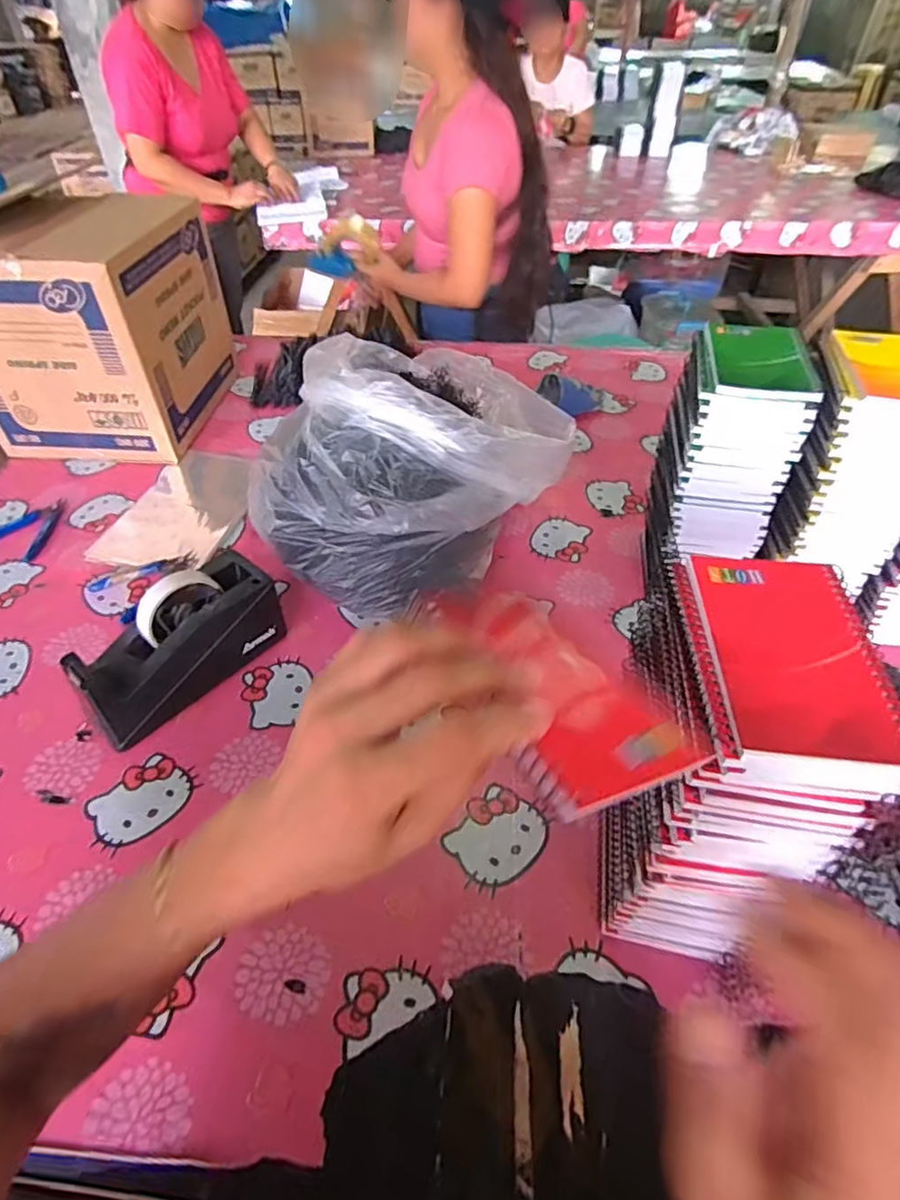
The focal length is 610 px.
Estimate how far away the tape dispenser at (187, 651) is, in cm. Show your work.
Edge pixels: (87, 711), (270, 577)
Actual span: about 22.6 cm
Apparent span = sqrt((270 - 87)^2 + (711 - 577)^2) = 227 px
Depth = focal length * actual span / apparent span = 610 * 22.6 / 227 = 60.7 cm
